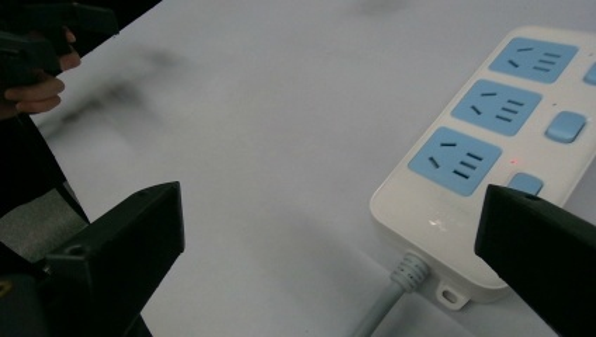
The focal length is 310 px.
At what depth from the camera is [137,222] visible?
0.230ft

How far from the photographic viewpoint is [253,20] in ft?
1.257

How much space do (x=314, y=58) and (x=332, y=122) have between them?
91mm

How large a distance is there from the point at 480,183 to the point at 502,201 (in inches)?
2.84

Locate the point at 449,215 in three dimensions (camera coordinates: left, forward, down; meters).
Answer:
(-0.071, 0.142, 0.022)

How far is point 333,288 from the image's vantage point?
16.9 cm

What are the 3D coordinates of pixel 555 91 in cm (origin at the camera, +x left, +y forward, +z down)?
(-13.6, 16.0, -4.0)

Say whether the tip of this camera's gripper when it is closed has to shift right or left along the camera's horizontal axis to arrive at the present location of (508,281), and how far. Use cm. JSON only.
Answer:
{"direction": "right", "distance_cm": 4.7}

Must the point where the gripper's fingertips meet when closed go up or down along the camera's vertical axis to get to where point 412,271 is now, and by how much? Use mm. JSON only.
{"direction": "down", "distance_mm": 42}

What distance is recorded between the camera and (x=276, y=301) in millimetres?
176

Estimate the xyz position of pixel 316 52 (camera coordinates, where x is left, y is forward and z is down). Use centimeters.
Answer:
(-1.9, 29.8, -11.3)

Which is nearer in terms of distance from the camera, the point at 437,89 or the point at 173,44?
the point at 437,89

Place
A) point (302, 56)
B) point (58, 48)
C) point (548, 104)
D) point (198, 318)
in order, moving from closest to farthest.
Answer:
1. point (548, 104)
2. point (198, 318)
3. point (302, 56)
4. point (58, 48)

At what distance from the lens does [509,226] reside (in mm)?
80

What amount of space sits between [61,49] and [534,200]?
0.423 meters

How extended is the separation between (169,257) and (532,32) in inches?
9.24

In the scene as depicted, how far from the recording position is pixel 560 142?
14.4 cm

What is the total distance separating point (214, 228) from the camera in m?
0.219

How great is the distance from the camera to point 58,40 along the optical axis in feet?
1.042

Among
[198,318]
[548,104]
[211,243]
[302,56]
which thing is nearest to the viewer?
[548,104]

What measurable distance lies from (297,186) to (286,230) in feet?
0.111

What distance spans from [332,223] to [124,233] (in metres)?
0.140

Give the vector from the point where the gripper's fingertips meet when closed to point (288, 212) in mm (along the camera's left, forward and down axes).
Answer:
(15, 94, 23)

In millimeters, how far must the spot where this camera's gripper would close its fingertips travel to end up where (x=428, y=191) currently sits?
69

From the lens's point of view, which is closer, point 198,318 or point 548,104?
point 548,104

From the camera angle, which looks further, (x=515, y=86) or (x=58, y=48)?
(x=58, y=48)

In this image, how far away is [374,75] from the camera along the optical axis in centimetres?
25.4
